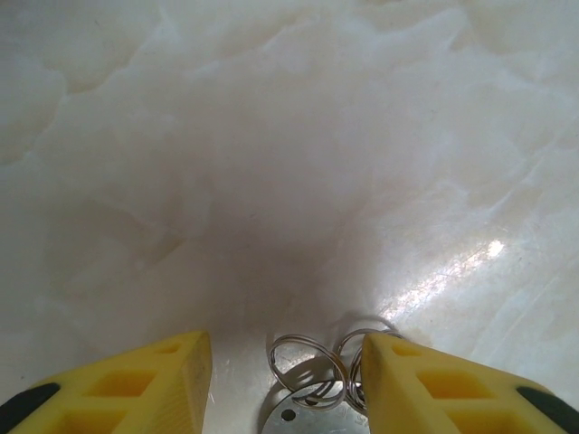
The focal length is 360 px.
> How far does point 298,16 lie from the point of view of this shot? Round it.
9 cm
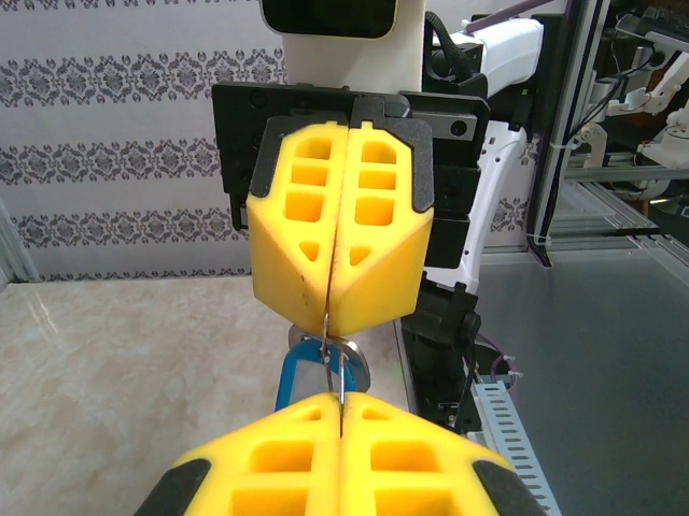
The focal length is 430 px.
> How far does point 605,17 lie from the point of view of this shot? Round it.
59 cm
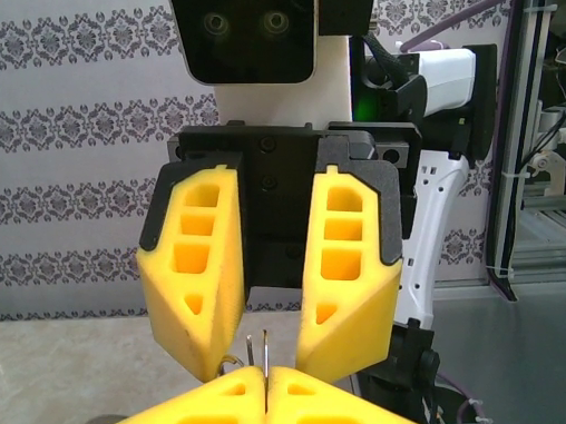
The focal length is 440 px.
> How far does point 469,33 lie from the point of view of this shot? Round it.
68 cm
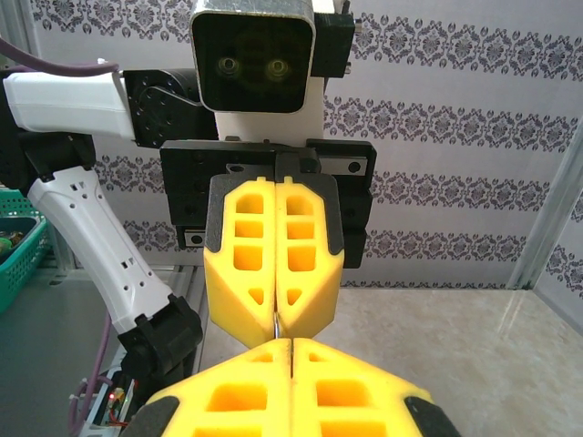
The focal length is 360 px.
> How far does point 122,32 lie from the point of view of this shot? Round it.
57 cm
